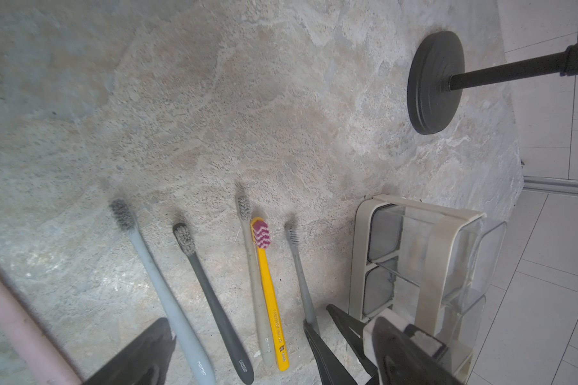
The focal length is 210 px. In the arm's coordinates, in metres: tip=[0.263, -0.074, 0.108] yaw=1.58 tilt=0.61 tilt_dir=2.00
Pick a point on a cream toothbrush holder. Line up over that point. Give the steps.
Cream toothbrush holder: at (426, 249)
Going straight down, the gripper lands at: (210, 244)
Error right in the image ≈ 0.175 m
Error up in the image ≈ -0.015 m
Image right, in the arm's axes = (cos(yaw), sin(yaw)) = (cos(1.58), sin(1.58)) = (-0.009, 1.000)
Image up, in the arm's axes = (-sin(yaw), cos(yaw)) = (-1.000, -0.009)
Move = error right · image right + error up · image up = 0.175 · (-0.009, 1.000) + (-0.015) · (-1.000, -0.009) = (0.013, 0.175) m
New position = tip + move = (0.263, -0.074) + (0.013, 0.175) = (0.276, 0.101) m
Length of the move = √(0.013² + 0.175²) = 0.175 m
Lined up before moving (within 0.02 m)? 0.175 ≥ 0.02, so no
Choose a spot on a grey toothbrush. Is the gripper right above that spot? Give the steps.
Grey toothbrush: at (197, 358)
Going straight down, the gripper lands at: (210, 244)
Error right in the image ≈ -0.018 m
Error up in the image ≈ -0.093 m
Image right, in the arm's axes = (cos(yaw), sin(yaw)) = (cos(1.58), sin(1.58)) = (-0.009, 1.000)
Image up, in the arm's axes = (-sin(yaw), cos(yaw)) = (-1.000, -0.009)
Move = error right · image right + error up · image up = -0.018 · (-0.009, 1.000) + (-0.093) · (-1.000, -0.009) = (0.093, -0.017) m
New position = tip + move = (0.263, -0.074) + (0.093, -0.017) = (0.356, -0.091) m
Length of the move = √(0.093² + (-0.017)²) = 0.095 m
Lined up (within 0.02 m)? 0.095 ≥ 0.02, so no
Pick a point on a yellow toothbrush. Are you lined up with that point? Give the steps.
Yellow toothbrush: at (261, 238)
Going straight down, the gripper lands at: (210, 244)
Error right in the image ≈ 0.038 m
Error up in the image ≈ 0.002 m
Image right, in the arm's axes = (cos(yaw), sin(yaw)) = (cos(1.58), sin(1.58)) = (-0.009, 1.000)
Image up, in the arm's axes = (-sin(yaw), cos(yaw)) = (-1.000, -0.009)
Move = error right · image right + error up · image up = 0.038 · (-0.009, 1.000) + 0.002 · (-1.000, -0.009) = (-0.002, 0.038) m
New position = tip + move = (0.263, -0.074) + (-0.002, 0.038) = (0.261, -0.036) m
Length of the move = √((-0.002)² + 0.038²) = 0.038 m
Lined up (within 0.02 m)? 0.038 ≥ 0.02, so no
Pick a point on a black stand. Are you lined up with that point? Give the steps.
Black stand: at (439, 79)
Going straight down, the gripper lands at: (210, 244)
Error right in the image ≈ 0.282 m
Error up in the image ≈ 0.147 m
Image right, in the arm's axes = (cos(yaw), sin(yaw)) = (cos(1.58), sin(1.58)) = (-0.009, 1.000)
Image up, in the arm's axes = (-sin(yaw), cos(yaw)) = (-1.000, -0.009)
Move = error right · image right + error up · image up = 0.282 · (-0.009, 1.000) + 0.147 · (-1.000, -0.009) = (-0.150, 0.281) m
New position = tip + move = (0.263, -0.074) + (-0.150, 0.281) = (0.113, 0.207) m
Length of the move = √((-0.150)² + 0.281²) = 0.319 m
Lined up (within 0.02 m)? 0.319 ≥ 0.02, so no
